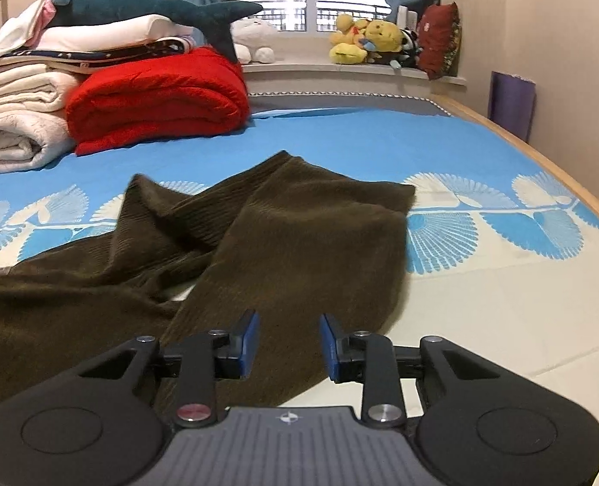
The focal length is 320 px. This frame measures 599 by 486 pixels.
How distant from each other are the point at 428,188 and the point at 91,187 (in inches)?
30.39

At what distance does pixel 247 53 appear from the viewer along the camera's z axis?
123.3cm

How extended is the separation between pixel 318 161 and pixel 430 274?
413 millimetres

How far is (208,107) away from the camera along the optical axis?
823 mm

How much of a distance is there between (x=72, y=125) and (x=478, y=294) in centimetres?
111.2

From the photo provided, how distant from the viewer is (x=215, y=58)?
2.880ft

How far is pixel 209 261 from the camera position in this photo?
403 millimetres

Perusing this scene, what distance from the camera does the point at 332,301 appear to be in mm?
366

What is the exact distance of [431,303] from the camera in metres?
0.38

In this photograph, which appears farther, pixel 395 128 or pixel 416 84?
pixel 416 84

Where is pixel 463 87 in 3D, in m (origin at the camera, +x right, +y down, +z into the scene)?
(0.798, -0.749, 1.290)

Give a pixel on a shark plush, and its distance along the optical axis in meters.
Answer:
[155, 5], 0.787 meters

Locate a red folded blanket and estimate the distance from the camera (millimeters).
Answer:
(155,100), 779 millimeters

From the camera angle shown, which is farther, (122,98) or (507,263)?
(122,98)

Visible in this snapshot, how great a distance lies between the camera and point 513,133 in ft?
3.65

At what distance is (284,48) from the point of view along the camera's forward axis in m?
1.30

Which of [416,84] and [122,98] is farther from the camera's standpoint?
[416,84]

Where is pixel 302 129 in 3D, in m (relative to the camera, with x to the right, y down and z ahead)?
(0.011, -0.335, 0.918)

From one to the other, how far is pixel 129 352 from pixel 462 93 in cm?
167.0
